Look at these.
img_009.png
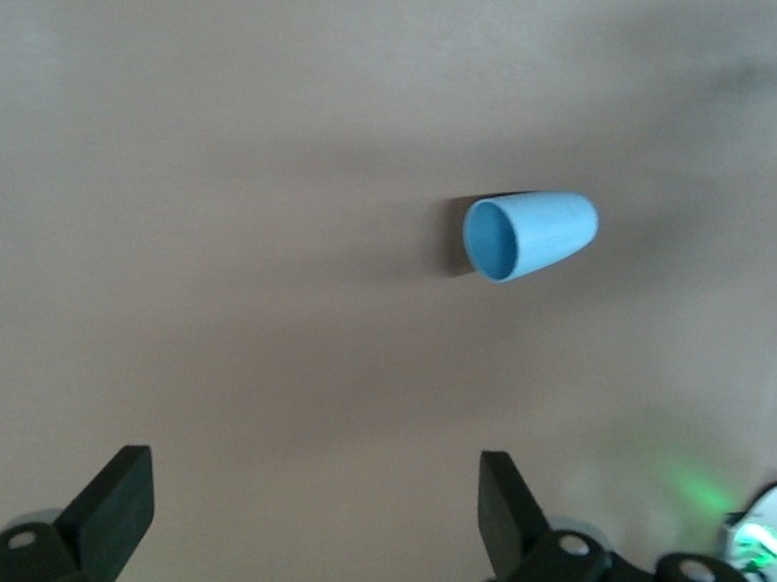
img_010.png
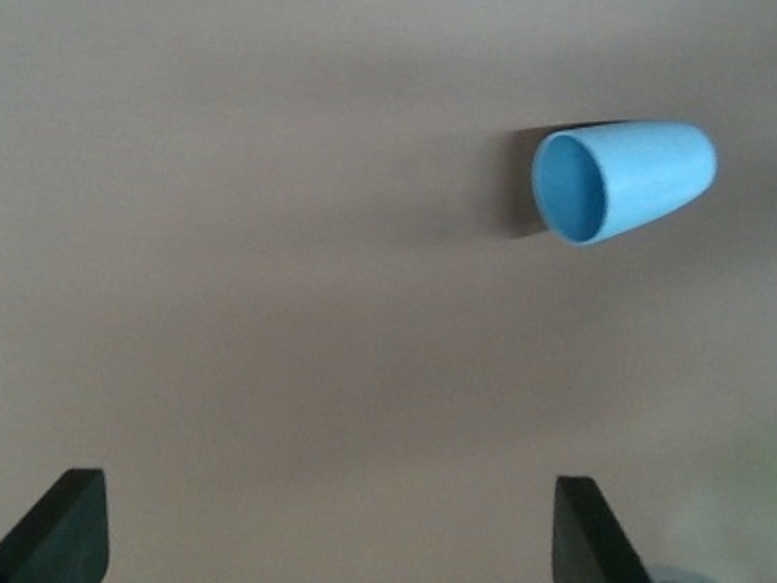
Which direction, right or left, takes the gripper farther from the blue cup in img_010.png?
Left.
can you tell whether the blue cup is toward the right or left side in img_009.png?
Right.
